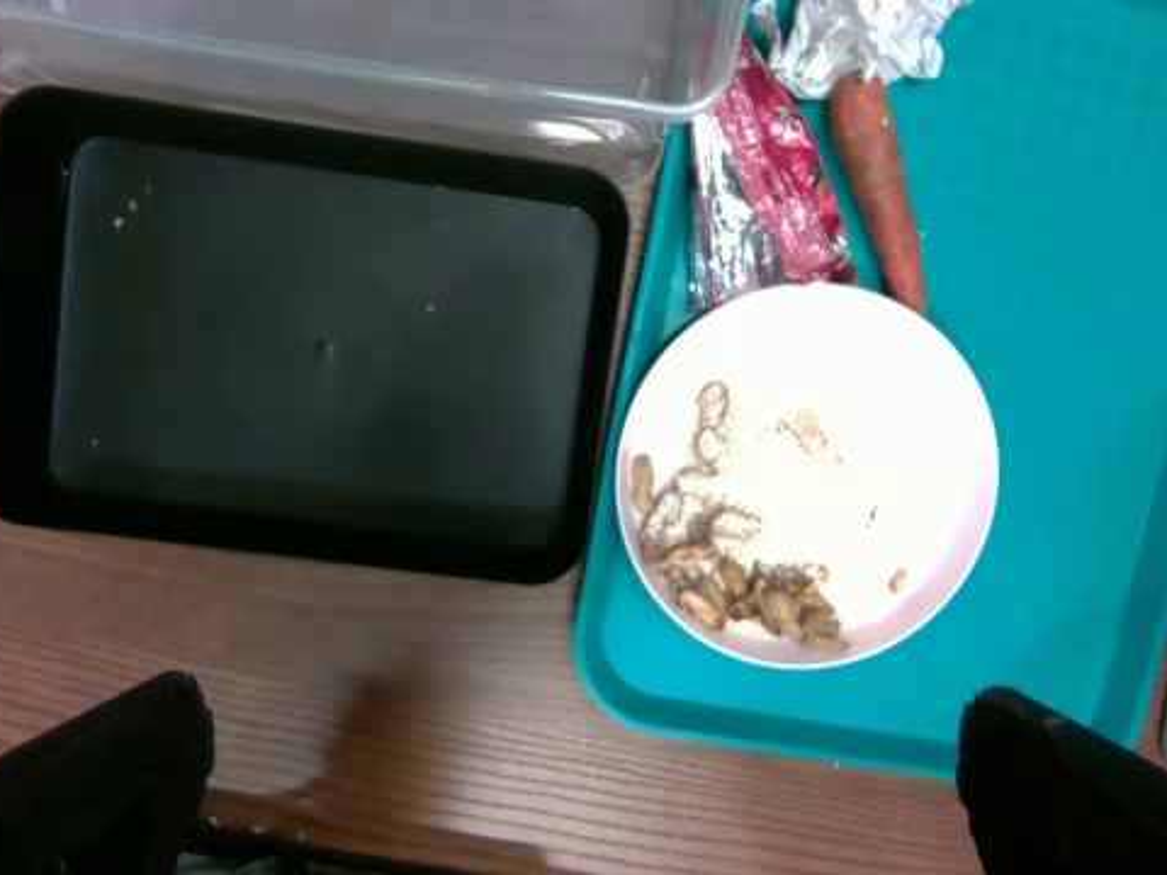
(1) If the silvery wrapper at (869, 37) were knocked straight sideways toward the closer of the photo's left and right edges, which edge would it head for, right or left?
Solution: right
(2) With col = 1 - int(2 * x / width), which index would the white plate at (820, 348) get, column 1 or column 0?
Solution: column 0
